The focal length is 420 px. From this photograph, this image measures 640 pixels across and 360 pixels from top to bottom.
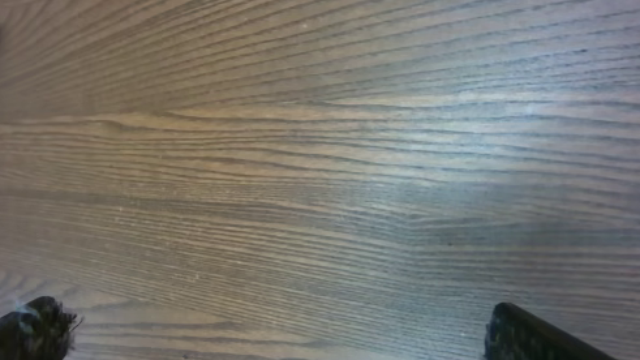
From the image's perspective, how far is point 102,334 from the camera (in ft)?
1.236

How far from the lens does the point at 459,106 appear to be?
0.255 metres

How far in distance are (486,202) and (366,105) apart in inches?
3.65

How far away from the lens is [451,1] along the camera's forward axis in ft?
0.833

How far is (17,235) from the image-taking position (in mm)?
421

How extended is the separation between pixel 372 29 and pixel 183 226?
0.207m

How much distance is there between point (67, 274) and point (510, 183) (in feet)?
1.286

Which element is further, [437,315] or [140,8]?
[140,8]

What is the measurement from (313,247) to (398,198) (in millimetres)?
67

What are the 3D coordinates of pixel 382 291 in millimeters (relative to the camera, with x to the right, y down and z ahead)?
(39, 71, 276)

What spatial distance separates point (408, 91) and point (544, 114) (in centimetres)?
7.4

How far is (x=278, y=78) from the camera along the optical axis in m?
0.299

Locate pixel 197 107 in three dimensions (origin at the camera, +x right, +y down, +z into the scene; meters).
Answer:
(-0.097, -0.057, 0.326)

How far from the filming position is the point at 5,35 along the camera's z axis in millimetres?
421

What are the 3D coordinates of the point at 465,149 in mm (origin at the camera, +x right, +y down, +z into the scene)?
(85, -18, 254)

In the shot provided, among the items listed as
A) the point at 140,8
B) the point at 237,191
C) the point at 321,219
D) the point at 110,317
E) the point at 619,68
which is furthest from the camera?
the point at 110,317

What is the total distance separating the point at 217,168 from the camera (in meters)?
0.321

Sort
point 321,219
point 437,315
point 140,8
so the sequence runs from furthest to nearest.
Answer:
point 140,8, point 321,219, point 437,315

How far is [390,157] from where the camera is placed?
27.1cm

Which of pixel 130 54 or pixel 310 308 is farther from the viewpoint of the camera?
pixel 130 54

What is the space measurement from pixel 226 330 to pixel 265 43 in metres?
0.218

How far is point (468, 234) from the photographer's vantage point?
0.256m

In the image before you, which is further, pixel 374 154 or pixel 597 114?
pixel 374 154
